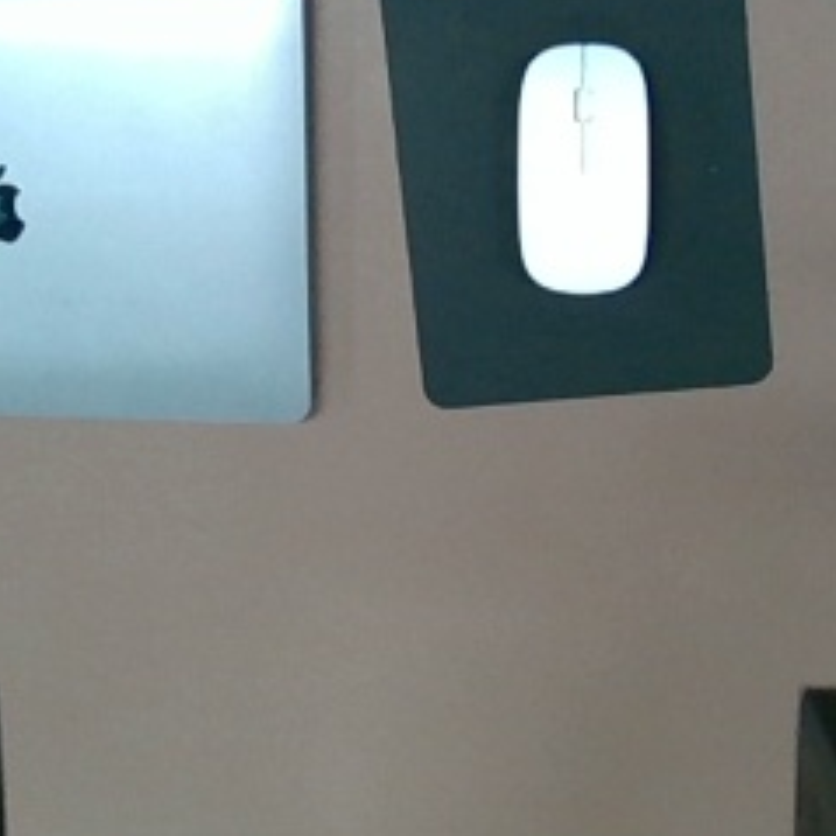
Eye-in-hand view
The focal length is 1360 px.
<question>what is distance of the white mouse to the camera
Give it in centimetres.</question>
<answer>60.5 cm</answer>
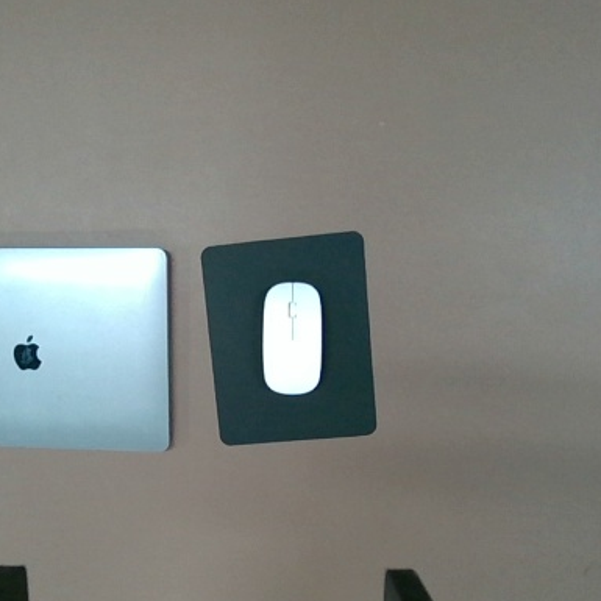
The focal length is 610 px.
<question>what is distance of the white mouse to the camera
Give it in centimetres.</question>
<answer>60.2 cm</answer>
